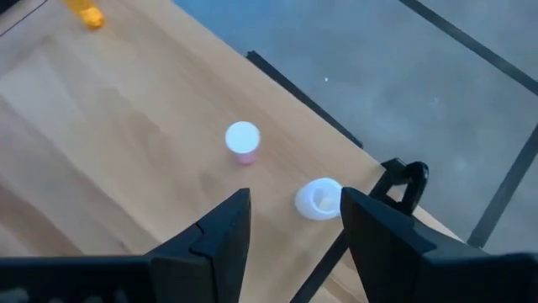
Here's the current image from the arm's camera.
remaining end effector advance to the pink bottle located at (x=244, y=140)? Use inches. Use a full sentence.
For the fingertips to be even with the pink bottle located at (x=244, y=140), the arm must advance 4.2 in.
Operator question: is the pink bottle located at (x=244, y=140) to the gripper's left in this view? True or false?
true
